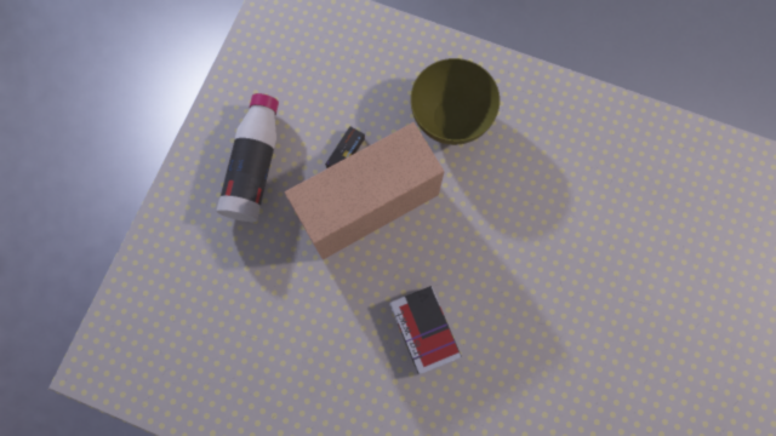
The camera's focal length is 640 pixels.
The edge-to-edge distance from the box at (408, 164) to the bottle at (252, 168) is 1.4 inches.
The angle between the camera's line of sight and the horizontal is 76 deg.
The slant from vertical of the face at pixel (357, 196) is 90 deg.
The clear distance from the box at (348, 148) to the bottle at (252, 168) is 2.2 inches.
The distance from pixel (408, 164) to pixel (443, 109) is 5.1 inches.
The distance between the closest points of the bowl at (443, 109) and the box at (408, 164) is 0.5 inches.
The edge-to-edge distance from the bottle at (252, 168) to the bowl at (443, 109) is 5.6 inches.
